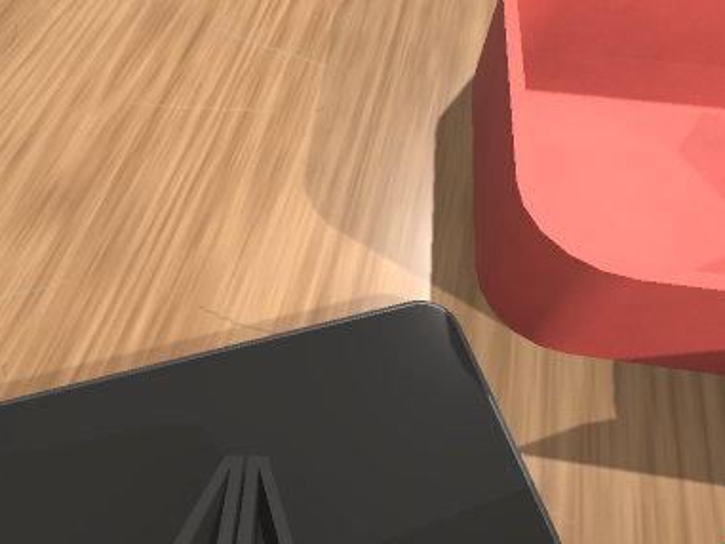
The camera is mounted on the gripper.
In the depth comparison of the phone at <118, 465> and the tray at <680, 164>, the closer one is the phone.
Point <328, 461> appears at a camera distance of 13 cm.
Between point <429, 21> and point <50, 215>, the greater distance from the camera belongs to point <429, 21>.
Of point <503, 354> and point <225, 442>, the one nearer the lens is point <225, 442>.
